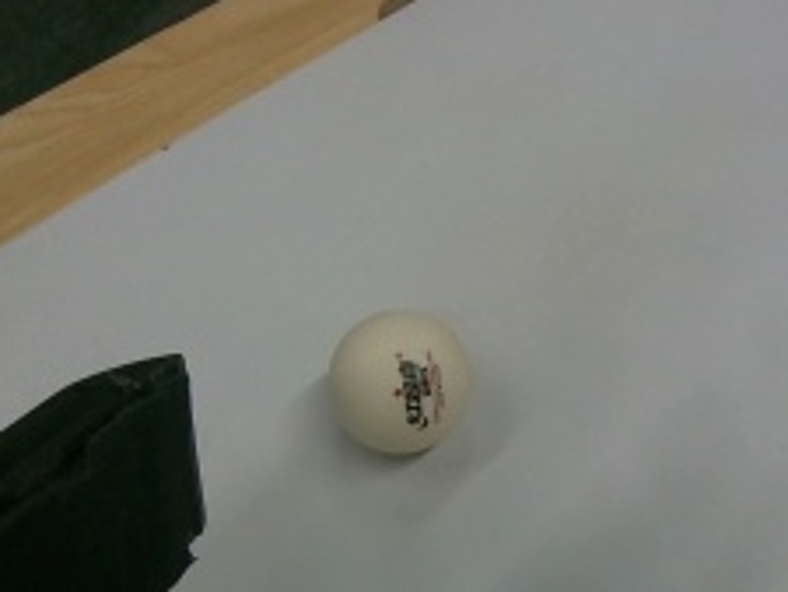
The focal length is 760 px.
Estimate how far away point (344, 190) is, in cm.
28.4
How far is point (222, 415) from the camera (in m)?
0.23
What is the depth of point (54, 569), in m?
0.06
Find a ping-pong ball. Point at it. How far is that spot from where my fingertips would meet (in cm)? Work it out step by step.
Where the fingertips would meet: at (565, 412), depth ≈ 11.4 cm
Ping-pong ball: at (401, 366), depth ≈ 19.9 cm
Forward = object depth - fingertip depth = 19.9 - 11.4 = 8.5 cm
Right of the fingertips ≈ -3.6 cm
Down from the fingertips ≈ -0.6 cm
Straight-line distance = √(forward² + right² + down²) = √(8.5² + (-3.6)² + (-0.6)²) = 9.3 cm
